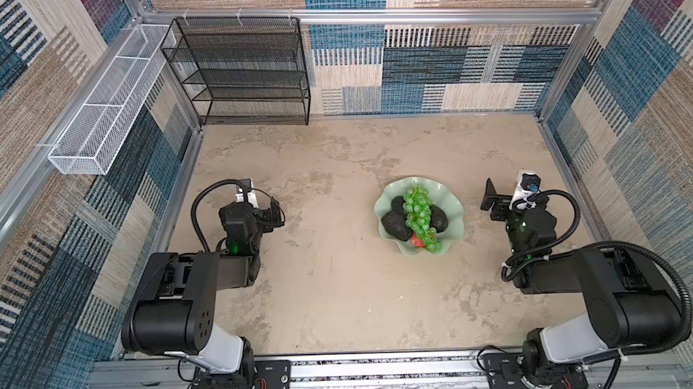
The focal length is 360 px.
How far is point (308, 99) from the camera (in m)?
1.179
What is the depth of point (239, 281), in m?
0.658
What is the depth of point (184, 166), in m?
1.168
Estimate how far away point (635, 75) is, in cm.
85.7
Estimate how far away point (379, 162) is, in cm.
110.9
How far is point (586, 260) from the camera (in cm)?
50.3
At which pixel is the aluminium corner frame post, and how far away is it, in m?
(568, 76), 1.125 m
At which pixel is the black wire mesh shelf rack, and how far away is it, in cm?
(234, 70), 112.3 cm
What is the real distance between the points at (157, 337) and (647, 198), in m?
0.999
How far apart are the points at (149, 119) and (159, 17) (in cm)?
27.4
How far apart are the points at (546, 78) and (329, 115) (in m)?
0.719
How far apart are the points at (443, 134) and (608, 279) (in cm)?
75.1
